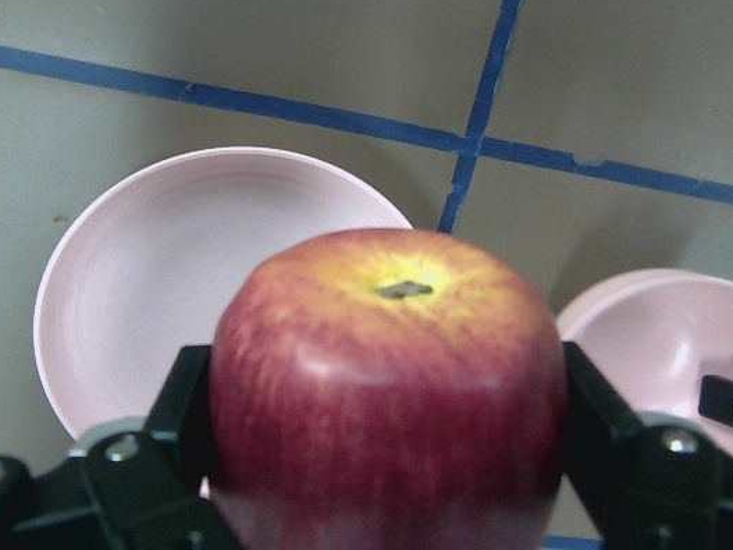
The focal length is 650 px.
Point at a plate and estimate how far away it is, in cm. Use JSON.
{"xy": [143, 272], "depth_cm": 31.8}
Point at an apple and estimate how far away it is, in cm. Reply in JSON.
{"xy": [388, 372], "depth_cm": 11.3}
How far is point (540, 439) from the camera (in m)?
0.120
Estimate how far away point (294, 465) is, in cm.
11.3
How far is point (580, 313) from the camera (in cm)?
31.5
